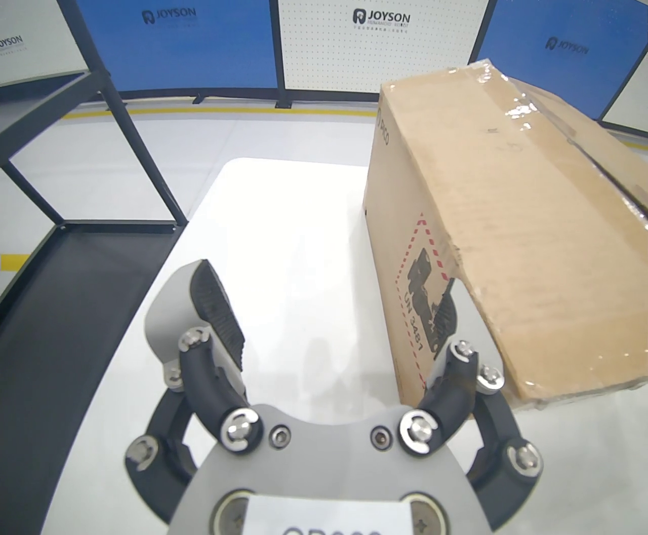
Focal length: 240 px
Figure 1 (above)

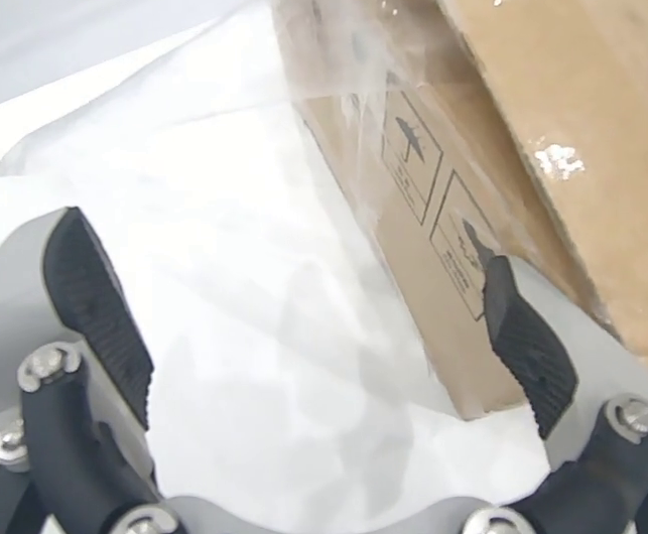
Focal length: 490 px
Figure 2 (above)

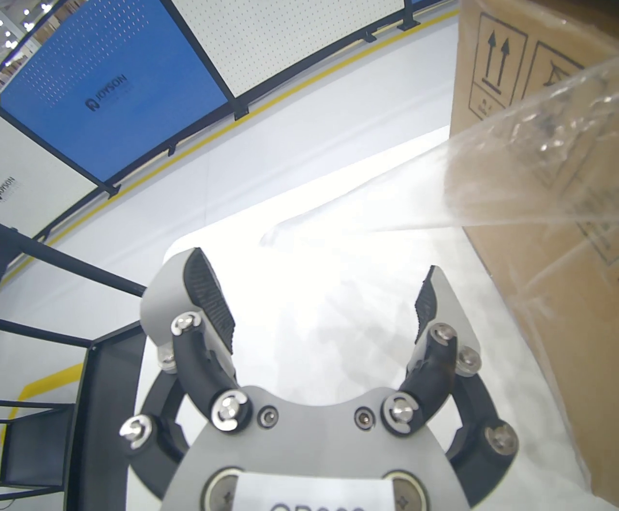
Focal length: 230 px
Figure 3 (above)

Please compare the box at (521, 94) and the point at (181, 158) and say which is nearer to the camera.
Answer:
box at (521, 94)
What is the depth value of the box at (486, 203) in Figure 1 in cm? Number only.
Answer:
14.0
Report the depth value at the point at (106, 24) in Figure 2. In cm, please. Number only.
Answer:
121.2
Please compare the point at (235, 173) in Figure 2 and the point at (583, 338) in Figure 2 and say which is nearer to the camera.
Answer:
point at (583, 338) in Figure 2
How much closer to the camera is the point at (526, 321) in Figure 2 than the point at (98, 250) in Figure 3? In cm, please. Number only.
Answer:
160.2
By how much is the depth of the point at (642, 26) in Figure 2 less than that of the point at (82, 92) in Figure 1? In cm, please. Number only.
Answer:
21.5
